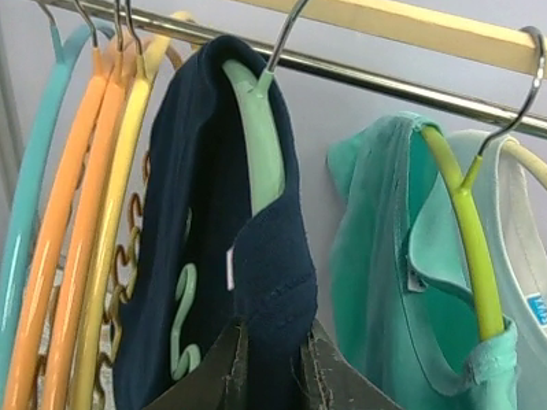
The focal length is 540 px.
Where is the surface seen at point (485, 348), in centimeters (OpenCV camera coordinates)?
(8.9, 6.0, 21.9)

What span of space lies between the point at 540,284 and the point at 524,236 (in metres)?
0.04

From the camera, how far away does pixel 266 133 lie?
0.18 metres

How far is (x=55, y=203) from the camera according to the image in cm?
26.3

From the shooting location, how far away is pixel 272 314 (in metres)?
0.13

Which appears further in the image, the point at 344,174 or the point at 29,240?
the point at 344,174

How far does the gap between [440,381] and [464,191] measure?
101 millimetres

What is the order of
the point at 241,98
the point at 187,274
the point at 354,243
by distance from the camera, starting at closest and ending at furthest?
the point at 241,98, the point at 187,274, the point at 354,243

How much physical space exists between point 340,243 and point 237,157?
1.127ft

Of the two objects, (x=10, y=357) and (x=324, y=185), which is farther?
(x=324, y=185)

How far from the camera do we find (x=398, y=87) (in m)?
0.27

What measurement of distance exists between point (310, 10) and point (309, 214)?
42.5 centimetres

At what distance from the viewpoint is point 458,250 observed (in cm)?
31.0

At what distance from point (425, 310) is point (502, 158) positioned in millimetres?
121

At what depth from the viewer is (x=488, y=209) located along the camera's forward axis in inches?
13.94

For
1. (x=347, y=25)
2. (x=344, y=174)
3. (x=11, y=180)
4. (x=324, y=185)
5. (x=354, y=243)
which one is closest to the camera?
(x=347, y=25)

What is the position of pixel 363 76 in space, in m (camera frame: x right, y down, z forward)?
(0.045, -0.063, 0.272)

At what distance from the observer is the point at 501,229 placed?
0.37 meters

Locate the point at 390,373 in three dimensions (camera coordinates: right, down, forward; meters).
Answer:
(0.073, 0.105, 0.325)

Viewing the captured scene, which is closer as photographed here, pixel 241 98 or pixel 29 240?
pixel 241 98

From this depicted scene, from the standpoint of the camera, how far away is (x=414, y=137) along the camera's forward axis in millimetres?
363

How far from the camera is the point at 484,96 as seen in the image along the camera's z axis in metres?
0.51
